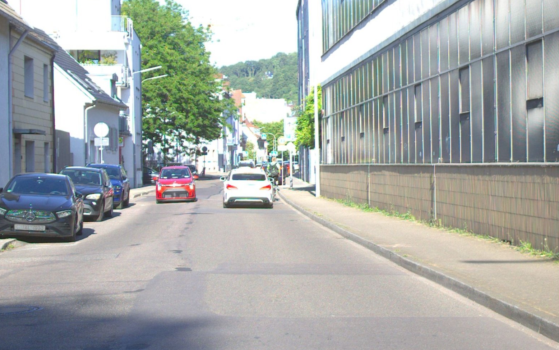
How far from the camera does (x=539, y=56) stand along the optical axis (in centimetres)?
1952

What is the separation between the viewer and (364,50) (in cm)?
4075

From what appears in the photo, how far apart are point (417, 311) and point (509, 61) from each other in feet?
29.6

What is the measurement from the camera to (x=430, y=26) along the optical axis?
28.6 meters

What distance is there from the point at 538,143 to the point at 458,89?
6.36m

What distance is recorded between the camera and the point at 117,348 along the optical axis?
34.7ft

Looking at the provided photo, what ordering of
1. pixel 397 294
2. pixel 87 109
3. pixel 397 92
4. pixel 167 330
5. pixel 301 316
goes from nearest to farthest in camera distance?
pixel 167 330, pixel 301 316, pixel 397 294, pixel 397 92, pixel 87 109

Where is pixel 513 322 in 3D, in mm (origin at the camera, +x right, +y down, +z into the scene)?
(2401, 1493, 12582)

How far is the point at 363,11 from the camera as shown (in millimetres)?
41498

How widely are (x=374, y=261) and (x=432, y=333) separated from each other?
29.7ft

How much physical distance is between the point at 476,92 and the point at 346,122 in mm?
22303

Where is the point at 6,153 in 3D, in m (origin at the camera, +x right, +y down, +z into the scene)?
(-8.63, -0.67, 38.93)

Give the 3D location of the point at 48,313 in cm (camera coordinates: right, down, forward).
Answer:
(-249, 149, 1328)

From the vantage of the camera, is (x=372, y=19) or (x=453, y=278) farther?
(x=372, y=19)

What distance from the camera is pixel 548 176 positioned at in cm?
1862

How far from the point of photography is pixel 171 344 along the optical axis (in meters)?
10.7

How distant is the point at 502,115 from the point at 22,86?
22.8 metres

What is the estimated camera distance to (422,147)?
30.3 m

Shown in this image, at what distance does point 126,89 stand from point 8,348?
58860 mm

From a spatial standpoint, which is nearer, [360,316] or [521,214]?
[360,316]

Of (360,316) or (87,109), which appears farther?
(87,109)

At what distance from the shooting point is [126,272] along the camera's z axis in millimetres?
18336

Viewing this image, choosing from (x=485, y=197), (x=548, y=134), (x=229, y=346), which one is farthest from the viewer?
(x=485, y=197)
